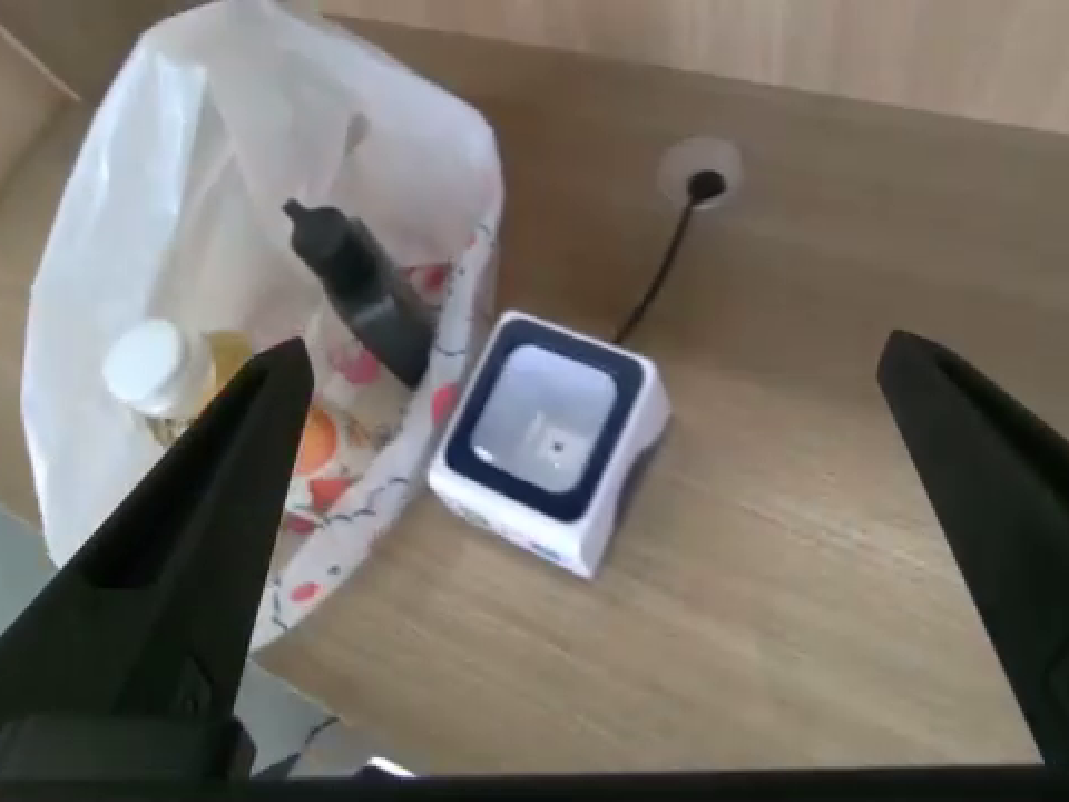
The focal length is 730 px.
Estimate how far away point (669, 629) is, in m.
0.366
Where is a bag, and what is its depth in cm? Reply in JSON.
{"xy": [261, 112], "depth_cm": 38.6}
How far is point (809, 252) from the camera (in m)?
0.435
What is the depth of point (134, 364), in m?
0.305
